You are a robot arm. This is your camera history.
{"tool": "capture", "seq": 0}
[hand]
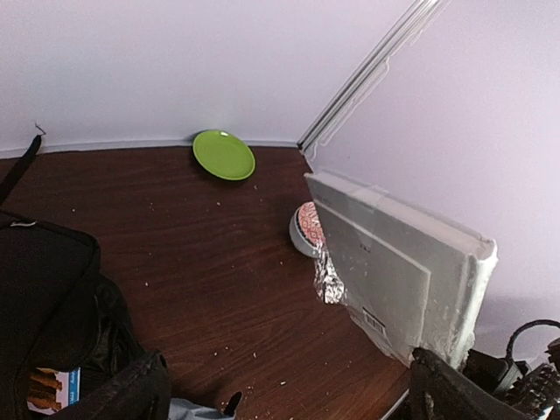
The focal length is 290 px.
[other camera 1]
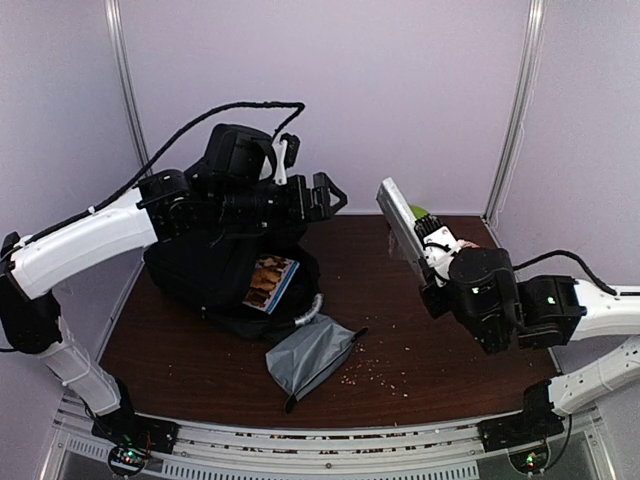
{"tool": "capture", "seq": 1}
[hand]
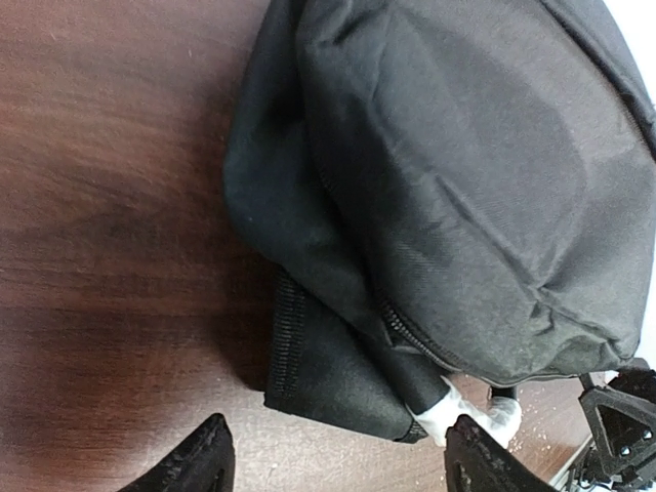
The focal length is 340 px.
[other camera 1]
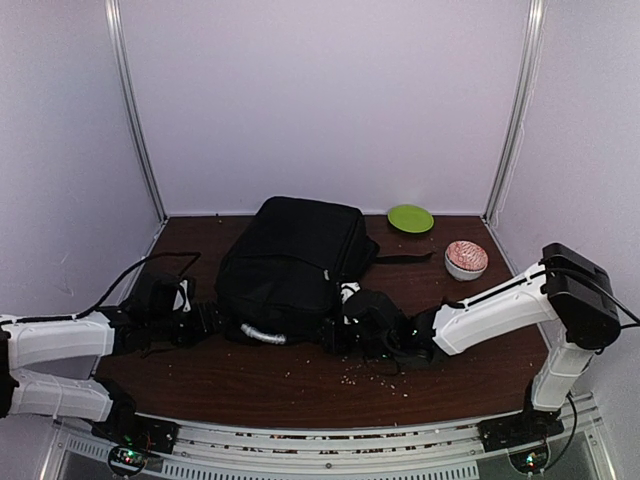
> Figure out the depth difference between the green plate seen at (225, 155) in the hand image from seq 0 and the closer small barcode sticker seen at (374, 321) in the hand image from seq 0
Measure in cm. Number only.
41.5
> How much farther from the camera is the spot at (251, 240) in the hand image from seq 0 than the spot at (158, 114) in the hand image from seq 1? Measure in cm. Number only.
45.0
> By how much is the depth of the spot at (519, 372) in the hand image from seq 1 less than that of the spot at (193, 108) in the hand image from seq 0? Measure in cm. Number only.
44.5
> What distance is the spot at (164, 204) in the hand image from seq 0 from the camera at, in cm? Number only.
51.3
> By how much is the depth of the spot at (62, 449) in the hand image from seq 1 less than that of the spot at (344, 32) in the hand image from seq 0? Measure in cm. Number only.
48.7
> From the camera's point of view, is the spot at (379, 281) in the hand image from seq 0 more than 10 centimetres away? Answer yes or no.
yes
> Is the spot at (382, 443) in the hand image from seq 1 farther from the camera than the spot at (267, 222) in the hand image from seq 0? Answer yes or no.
no
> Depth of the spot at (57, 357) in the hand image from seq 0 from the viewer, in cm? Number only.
14.0
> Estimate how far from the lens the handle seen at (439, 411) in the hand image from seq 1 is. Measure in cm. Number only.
12.2
